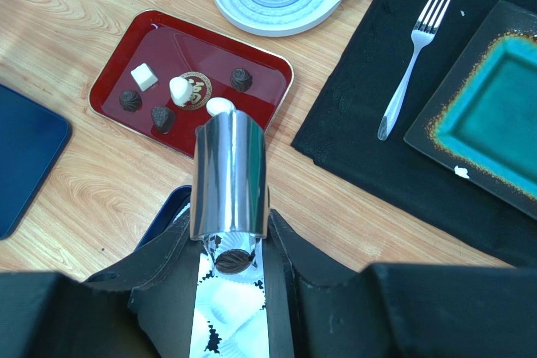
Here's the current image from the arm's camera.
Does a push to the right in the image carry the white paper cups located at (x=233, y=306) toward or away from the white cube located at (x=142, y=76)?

away from

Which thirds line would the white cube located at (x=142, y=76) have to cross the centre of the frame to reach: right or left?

right

